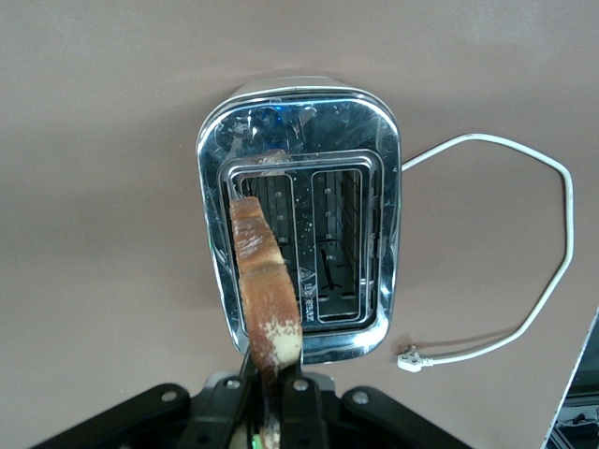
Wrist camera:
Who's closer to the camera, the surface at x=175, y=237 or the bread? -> bread
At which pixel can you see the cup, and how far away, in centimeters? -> no cup visible
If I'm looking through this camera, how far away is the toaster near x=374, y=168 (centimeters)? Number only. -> 26.5
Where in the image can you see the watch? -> watch not visible
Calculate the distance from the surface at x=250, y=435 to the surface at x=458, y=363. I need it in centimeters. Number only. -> 58.2
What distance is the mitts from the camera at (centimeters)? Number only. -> not in frame
